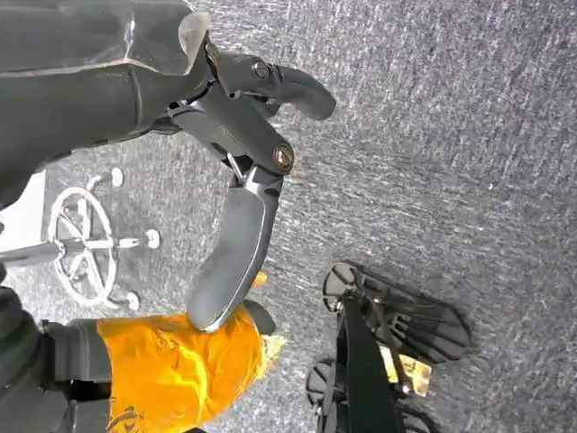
Question: Could you check which is nearer to the camera, the spot at (117, 174) or the spot at (290, 363)? Reply in plain English.
Answer: Closer: the spot at (290, 363)

Question: Please tell me whether the spot at (283, 23) or the spot at (123, 200) is farther from the camera. Reply in plain English.
Answer: That's the spot at (123, 200).

Question: Which of the spot at (334, 78) and the spot at (132, 252) is the camera farther from? Reply in plain English.
Answer: That's the spot at (132, 252).

Question: how far apart the spot at (290, 363) and the spot at (283, 23)
In mm, please. Roughly is fine. Reply in plain English.
Answer: About 635 millimetres.

Question: camera to the spot at (435, 399) distance pls
In mm, please. Roughly is fine. Reply in plain English.
Answer: 611 millimetres, roughly.

